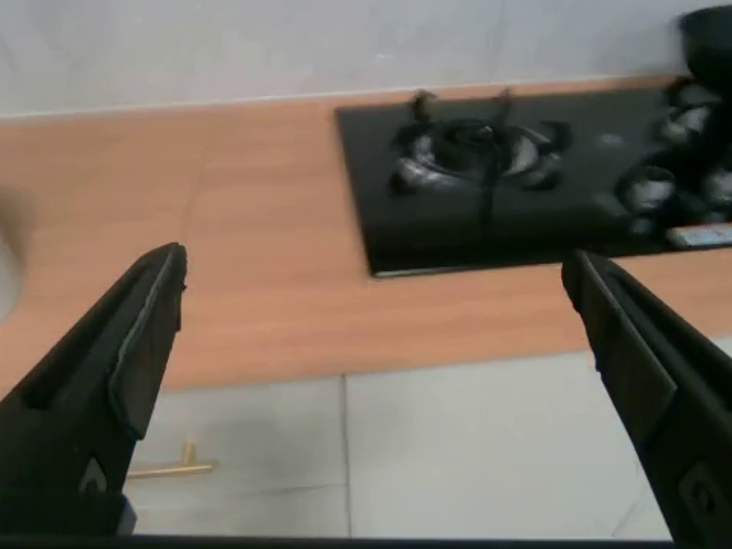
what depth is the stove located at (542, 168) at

~67.0 cm

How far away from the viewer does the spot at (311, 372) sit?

~41.8 cm

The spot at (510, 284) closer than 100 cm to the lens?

Yes

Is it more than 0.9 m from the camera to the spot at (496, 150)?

No

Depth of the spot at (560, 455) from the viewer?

~65.1 cm

